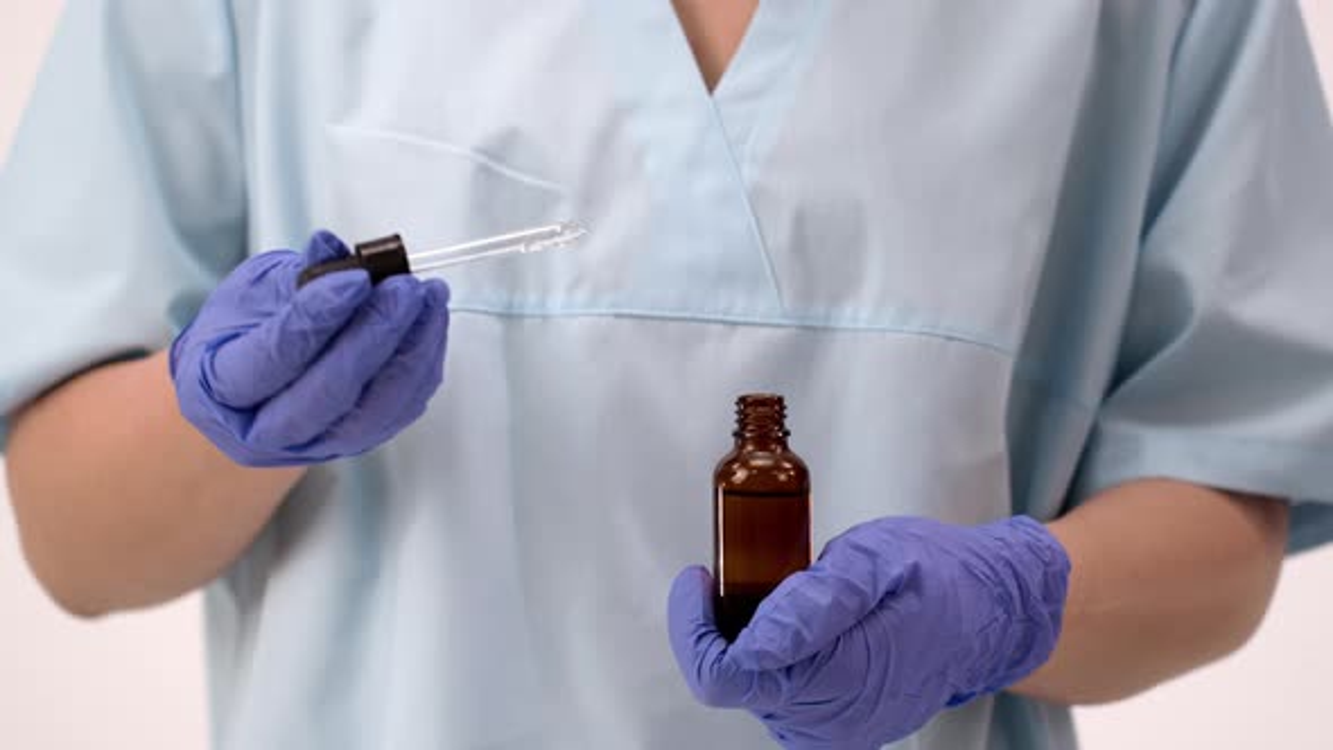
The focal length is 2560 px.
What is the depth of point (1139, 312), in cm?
111.4
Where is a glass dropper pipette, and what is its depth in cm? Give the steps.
Pixel: (446, 256)
Opposite edges: (301, 272), (586, 233)
Apparent size = √((586 - 301)² + (272 - 233)²) = 288 px
True size ≈ 10.3 cm
Depth = focal length × true size / apparent size = 2560 × 10.3 / 288 = 91.6 cm
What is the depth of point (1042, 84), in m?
1.058
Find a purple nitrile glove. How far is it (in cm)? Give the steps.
Pixel: (310, 358)
Opposite edges: (177, 385), (446, 330)
Apparent size = √((446 - 177)² + (385 - 330)²) = 275 px
True size ≈ 9.9 cm
Depth = focal length × true size / apparent size = 2560 × 9.9 / 275 = 92.2 cm
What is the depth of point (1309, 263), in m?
1.101
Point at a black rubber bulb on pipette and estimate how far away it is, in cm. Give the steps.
Pixel: (364, 258)
Opposite edges: (297, 278), (405, 251)
Apparent size = √((405 - 297)² + (278 - 251)²) = 111 px
True size ≈ 4.0 cm
Depth = focal length × true size / apparent size = 2560 × 4.0 / 111 = 92.3 cm
